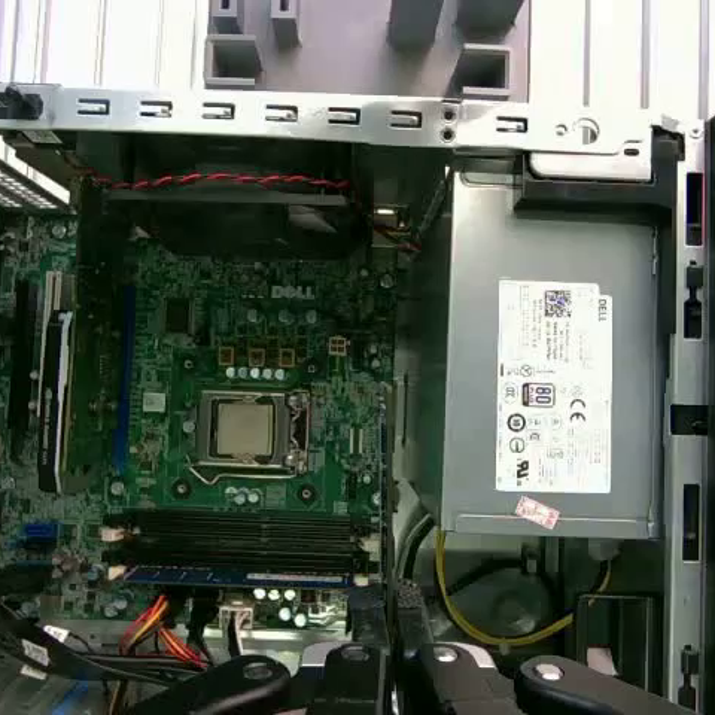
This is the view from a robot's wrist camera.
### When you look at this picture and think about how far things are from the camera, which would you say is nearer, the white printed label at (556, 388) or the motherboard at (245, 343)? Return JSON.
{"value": "white printed label"}

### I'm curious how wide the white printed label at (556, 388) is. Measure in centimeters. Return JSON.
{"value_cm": 4.2}

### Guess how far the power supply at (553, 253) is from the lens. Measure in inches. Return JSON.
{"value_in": 8.7}

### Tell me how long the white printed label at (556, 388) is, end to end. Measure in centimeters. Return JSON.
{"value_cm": 7.8}

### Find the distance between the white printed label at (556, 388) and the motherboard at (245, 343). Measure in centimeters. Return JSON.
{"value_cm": 19.9}

